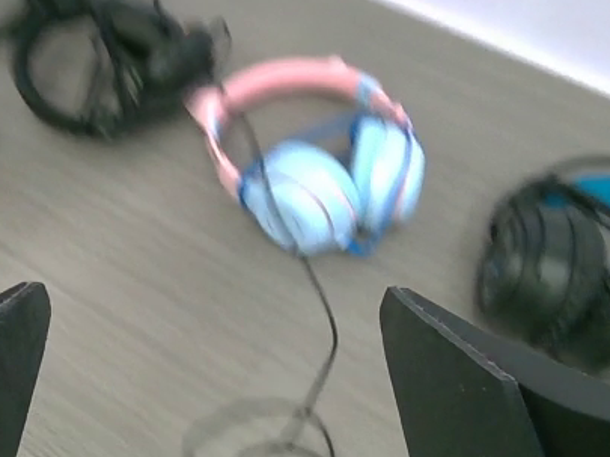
The headband located at (214, 104) lies roughly 41.5 cm from the fingertips.
The photo places the headphones located at (335, 205) at a depth of 44.4 cm.
To reach the headphones located at (335, 205), the hand has to go right.
